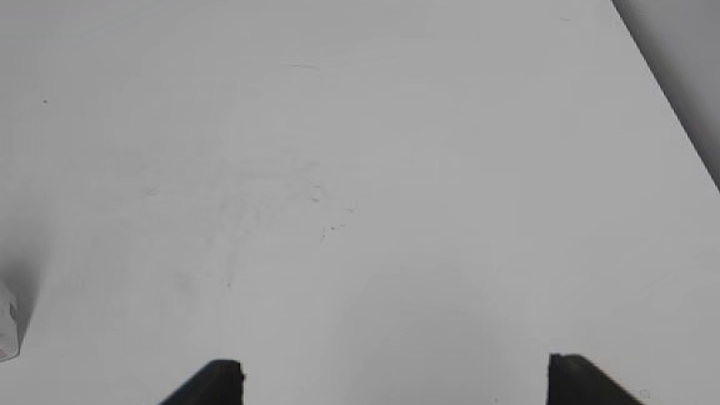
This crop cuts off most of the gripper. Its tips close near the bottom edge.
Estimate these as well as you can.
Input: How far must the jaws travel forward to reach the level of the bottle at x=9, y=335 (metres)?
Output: 0.245 m more.
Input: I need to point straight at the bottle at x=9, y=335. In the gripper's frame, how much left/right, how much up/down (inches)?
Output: Move the gripper 9.4 in left and 4.8 in down.
